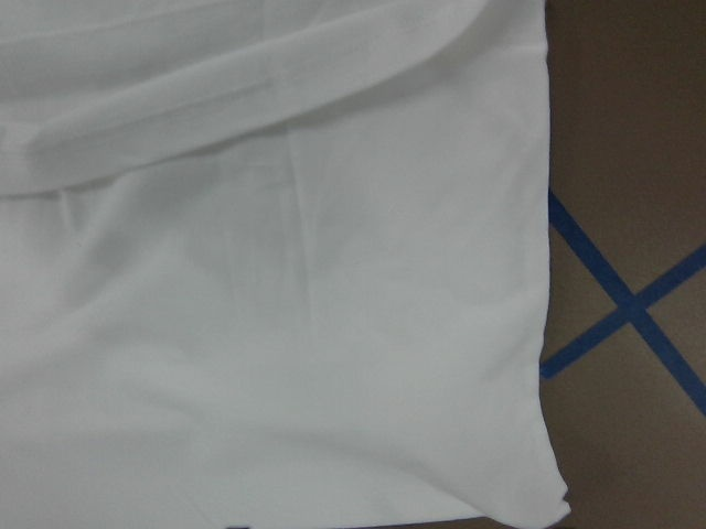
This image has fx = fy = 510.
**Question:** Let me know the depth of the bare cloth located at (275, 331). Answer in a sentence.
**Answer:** Seen from the camera, the bare cloth located at (275, 331) lies at a depth of 27.8 cm.

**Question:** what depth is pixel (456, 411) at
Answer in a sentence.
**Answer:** The distance from the camera to pixel (456, 411) comes out to 26.6 cm.

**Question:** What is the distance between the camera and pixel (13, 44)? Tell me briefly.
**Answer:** Pixel (13, 44) is at a depth of 25.9 cm.

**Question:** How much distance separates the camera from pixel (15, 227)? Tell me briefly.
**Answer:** The z-distance from the camera to pixel (15, 227) is 28.0 cm.

